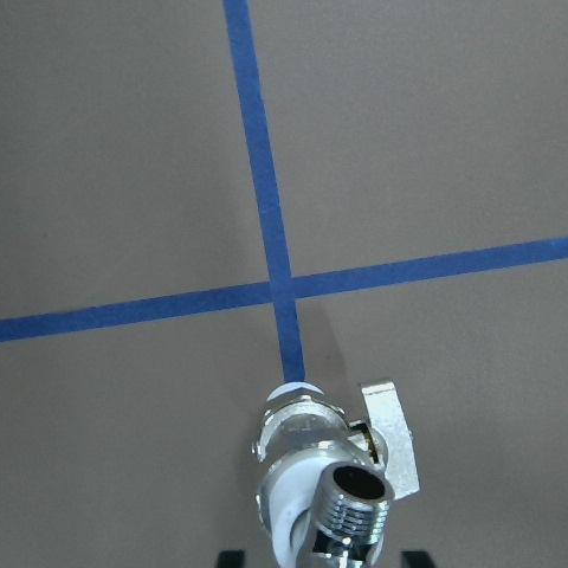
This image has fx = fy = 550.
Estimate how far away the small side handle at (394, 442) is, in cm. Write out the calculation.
True size: about 4.7 cm
Opposite edges: (376, 385), (410, 493)
Size in pixels = sqrt((410 - 376)^2 + (493 - 385)^2) = 113 px
Depth = focal length * true size / size in pixels = 550 * 4.7 / 113 = 22.9 cm
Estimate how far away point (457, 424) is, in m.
0.264
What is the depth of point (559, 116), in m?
0.245
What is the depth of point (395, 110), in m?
0.243
